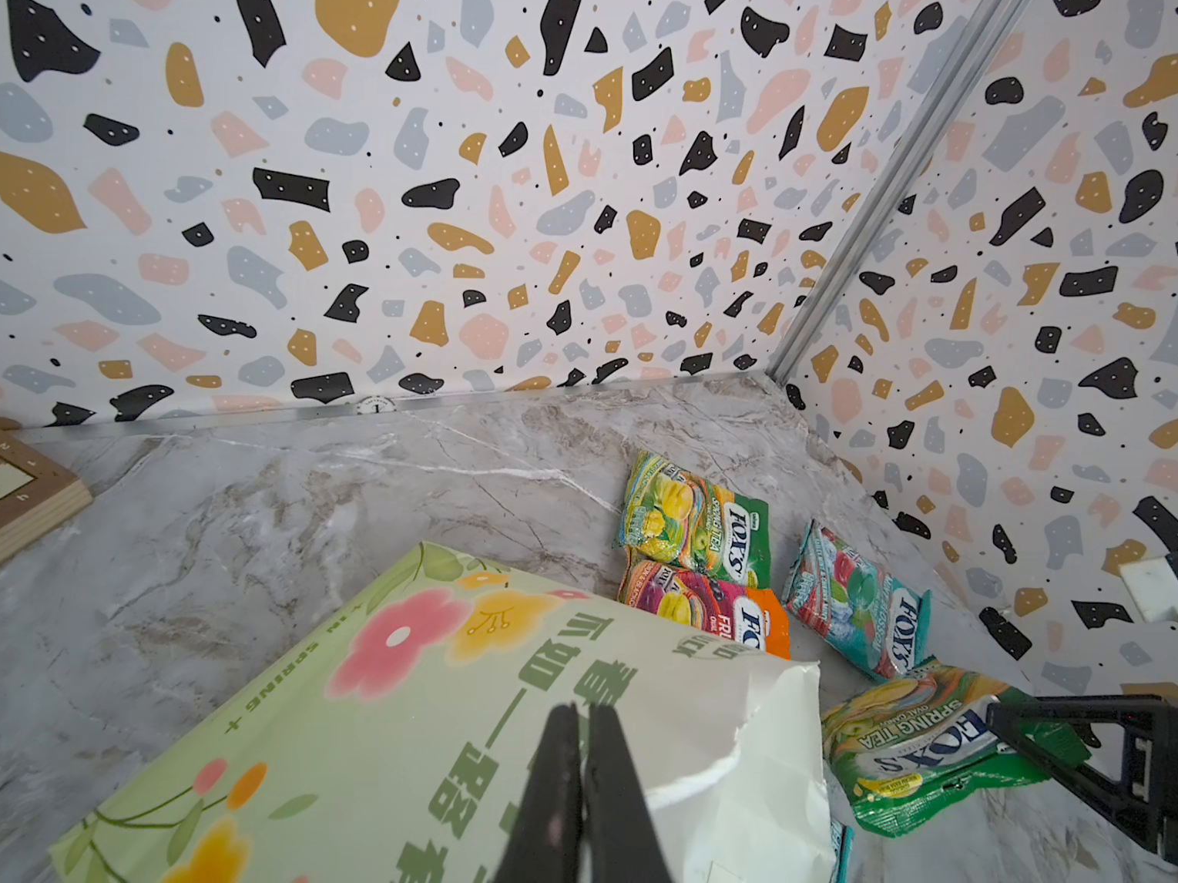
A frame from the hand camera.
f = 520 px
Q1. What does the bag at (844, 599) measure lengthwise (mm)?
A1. Approximately 151 millimeters.

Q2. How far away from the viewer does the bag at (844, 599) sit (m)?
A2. About 0.506 meters.

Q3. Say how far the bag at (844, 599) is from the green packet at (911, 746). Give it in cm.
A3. That's roughly 19.2 centimeters.

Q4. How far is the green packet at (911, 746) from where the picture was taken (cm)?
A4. Roughly 32.3 centimeters from the viewpoint.

